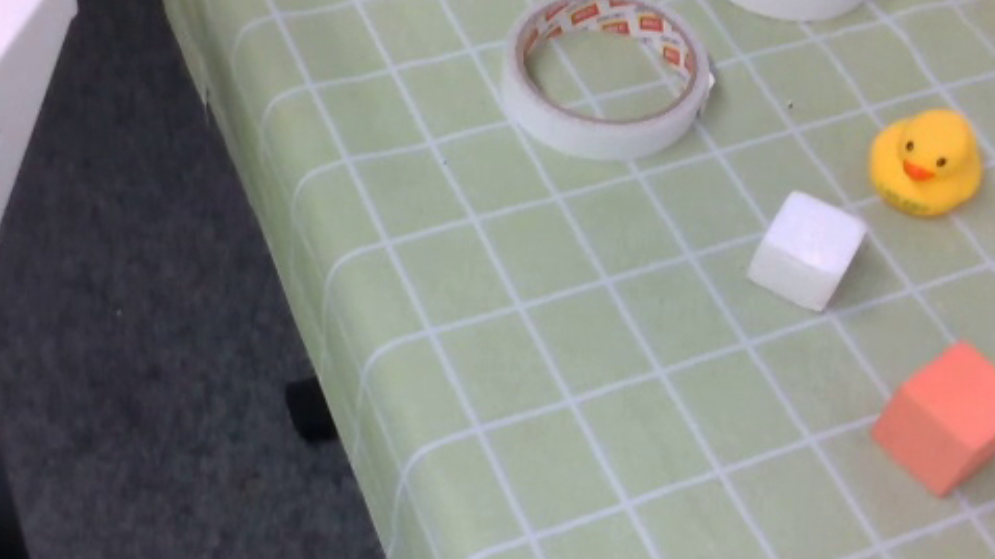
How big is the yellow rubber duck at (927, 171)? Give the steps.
Actual span: about 4.2 cm
Edge pixels: (908, 120), (943, 211)
Span in pixels = sqrt((943 - 908)^2 + (211 - 120)^2) = 97 px
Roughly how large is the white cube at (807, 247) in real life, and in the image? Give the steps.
Actual span: about 4.0 cm
Edge pixels: (783, 294), (830, 206)
Span in pixels = sqrt((830 - 783)^2 + (294 - 206)^2) = 100 px
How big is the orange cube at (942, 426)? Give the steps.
Actual span: about 4.9 cm
Edge pixels: (905, 469), (993, 368)
Span in pixels = sqrt((993 - 905)^2 + (469 - 368)^2) = 134 px
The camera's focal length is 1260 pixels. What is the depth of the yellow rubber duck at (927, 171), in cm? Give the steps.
Distance from the camera = focal length * actual span / span in pixels = 1260 * 4.2 / 97 = 54.6 cm
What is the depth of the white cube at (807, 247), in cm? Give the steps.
Distance from the camera = focal length * actual span / span in pixels = 1260 * 4.0 / 100 = 50.4 cm
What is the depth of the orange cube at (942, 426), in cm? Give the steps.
Distance from the camera = focal length * actual span / span in pixels = 1260 * 4.9 / 134 = 46.1 cm
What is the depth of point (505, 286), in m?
0.527
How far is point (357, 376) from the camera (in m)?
0.528
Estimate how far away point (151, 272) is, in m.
1.352
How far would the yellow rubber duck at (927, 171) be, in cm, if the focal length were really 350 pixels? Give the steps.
Distance from the camera = focal length * actual span / span in pixels = 350 * 4.2 / 97 = 15.2 cm
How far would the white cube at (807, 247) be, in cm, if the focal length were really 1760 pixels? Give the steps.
Distance from the camera = focal length * actual span / span in pixels = 1760 * 4.0 / 100 = 70.4 cm
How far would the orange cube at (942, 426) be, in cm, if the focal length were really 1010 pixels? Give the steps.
Distance from the camera = focal length * actual span / span in pixels = 1010 * 4.9 / 134 = 36.9 cm
